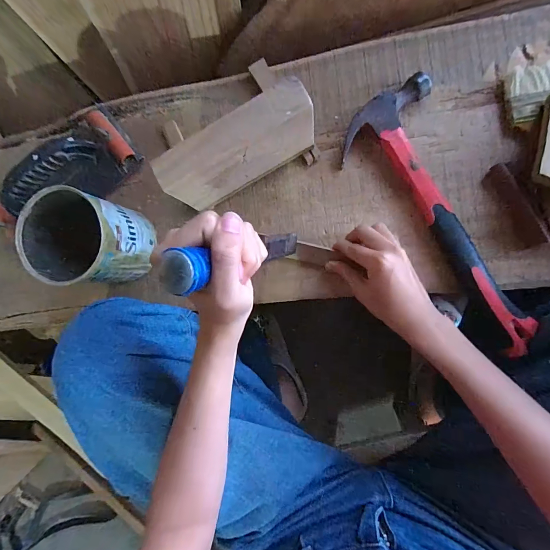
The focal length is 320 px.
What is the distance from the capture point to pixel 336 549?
338mm

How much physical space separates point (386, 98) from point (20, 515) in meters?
1.19

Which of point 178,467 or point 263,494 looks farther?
point 263,494

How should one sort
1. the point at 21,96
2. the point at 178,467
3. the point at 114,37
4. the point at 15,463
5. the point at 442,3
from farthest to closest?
the point at 15,463 → the point at 21,96 → the point at 114,37 → the point at 442,3 → the point at 178,467

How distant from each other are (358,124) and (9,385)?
907 millimetres

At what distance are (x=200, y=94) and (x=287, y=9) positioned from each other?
0.511 ft

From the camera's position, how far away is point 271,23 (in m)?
0.44

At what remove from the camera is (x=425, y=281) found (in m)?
0.39

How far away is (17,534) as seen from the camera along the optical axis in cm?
79.4

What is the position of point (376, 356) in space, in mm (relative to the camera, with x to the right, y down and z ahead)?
(226, 181, 715)

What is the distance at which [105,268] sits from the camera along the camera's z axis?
0.35 meters

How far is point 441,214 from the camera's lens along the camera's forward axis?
373 mm

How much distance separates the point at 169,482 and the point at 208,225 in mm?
244

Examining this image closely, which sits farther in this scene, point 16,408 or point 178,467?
point 16,408

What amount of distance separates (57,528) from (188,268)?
1042 millimetres

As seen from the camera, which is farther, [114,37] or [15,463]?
[15,463]

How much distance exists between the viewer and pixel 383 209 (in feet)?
1.30

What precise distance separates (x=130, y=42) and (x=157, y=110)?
141 millimetres

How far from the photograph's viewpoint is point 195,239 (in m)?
0.20

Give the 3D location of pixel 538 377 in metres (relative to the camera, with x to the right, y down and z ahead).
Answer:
(0.271, 0.105, 0.331)

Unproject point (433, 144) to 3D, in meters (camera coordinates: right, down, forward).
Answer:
(0.193, -0.159, 0.392)

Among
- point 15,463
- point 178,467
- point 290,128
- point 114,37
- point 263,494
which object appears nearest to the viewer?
point 178,467

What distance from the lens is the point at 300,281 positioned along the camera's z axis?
1.350 ft
